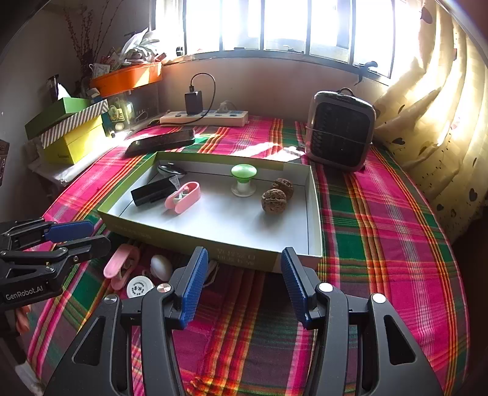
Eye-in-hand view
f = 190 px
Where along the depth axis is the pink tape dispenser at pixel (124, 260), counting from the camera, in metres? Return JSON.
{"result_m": 0.148}
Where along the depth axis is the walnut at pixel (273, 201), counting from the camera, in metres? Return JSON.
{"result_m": 0.205}
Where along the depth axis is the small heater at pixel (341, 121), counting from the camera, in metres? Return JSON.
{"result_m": 0.253}
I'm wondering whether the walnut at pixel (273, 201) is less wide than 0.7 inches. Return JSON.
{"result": false}
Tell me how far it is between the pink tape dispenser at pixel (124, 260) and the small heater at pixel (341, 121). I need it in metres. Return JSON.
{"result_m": 0.347}
